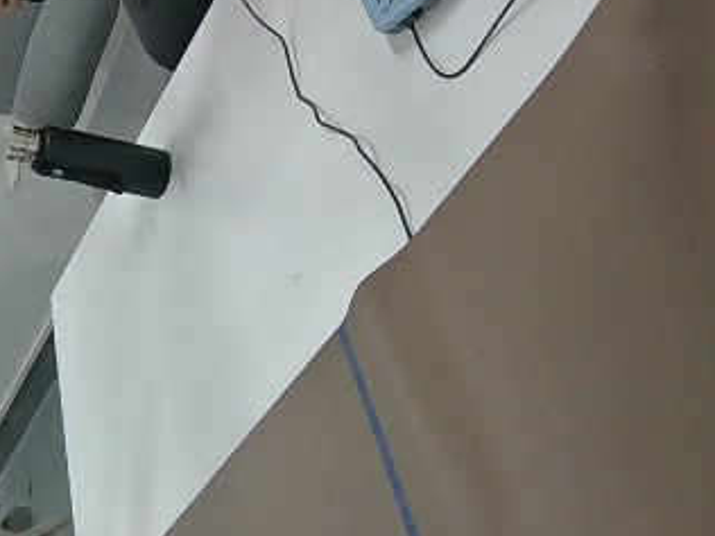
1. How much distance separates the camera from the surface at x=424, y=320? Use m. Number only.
0.759
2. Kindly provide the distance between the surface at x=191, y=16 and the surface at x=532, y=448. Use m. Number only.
1.001
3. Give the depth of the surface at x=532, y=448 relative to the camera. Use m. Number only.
0.660
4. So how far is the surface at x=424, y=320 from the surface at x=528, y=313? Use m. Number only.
0.101
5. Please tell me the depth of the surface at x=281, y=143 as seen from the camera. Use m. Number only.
1.181
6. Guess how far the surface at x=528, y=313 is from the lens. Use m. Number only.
0.678
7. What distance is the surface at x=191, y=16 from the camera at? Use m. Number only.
1.474
